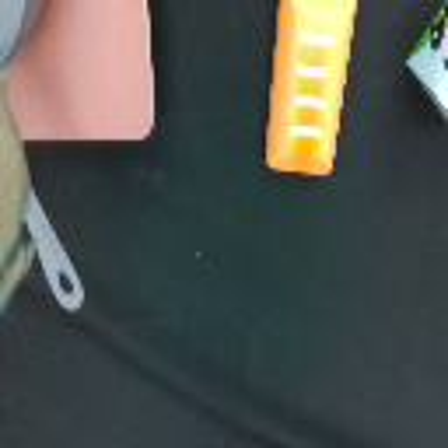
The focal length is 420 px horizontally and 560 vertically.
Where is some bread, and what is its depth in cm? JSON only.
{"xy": [313, 89], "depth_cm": 28.6}
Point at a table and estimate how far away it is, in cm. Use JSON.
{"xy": [229, 299], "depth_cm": 36.2}
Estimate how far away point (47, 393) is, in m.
0.387
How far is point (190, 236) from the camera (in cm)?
34.4
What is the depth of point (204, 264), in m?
0.352
